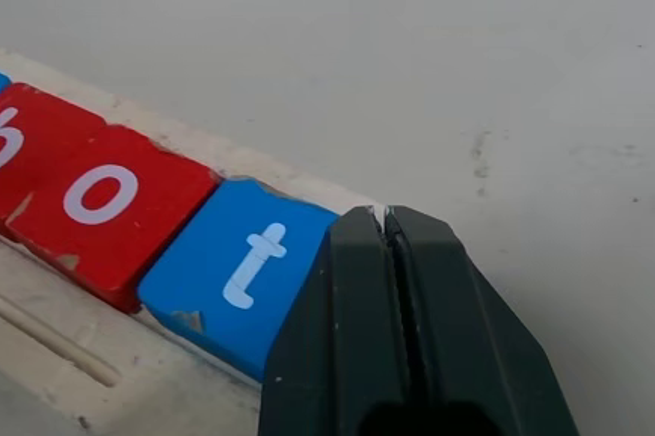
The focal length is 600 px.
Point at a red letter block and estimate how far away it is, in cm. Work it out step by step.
Position in the image: (113, 202)
Edges: (67, 273), (151, 142)
Span in the image = √((151 - 67)² + (273 - 142)²) = 156 px
True span ≈ 3.0 cm
Depth = focal length × true span / span in the image = 600 × 3.0 / 156 = 11.5 cm
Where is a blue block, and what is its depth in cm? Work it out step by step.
Position in the image: (225, 285)
Edges: (195, 343), (265, 191)
Span in the image = √((265 - 195)² + (343 - 191)²) = 167 px
True span ≈ 3.0 cm
Depth = focal length × true span / span in the image = 600 × 3.0 / 167 = 10.8 cm
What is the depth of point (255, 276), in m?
0.10
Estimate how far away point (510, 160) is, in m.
0.12
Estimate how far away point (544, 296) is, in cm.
9.9
